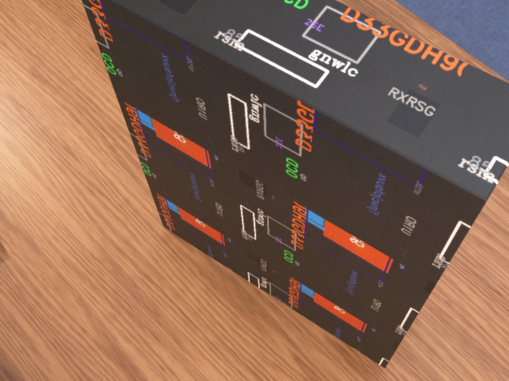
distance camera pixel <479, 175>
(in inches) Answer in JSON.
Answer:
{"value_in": 10.1}
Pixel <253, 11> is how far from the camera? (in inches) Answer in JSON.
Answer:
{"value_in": 11.7}
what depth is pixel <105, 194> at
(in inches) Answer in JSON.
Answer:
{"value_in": 22.2}
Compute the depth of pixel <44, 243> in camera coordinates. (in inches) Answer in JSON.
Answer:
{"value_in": 21.5}
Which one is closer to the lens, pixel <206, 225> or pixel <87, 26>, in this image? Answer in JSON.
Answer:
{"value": "pixel <206, 225>"}
